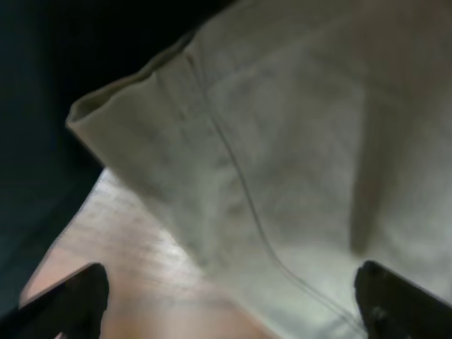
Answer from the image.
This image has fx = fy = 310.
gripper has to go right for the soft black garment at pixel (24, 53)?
No
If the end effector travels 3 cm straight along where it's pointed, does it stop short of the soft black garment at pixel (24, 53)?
No
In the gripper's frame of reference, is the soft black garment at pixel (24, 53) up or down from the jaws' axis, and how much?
Up: 6.4 cm
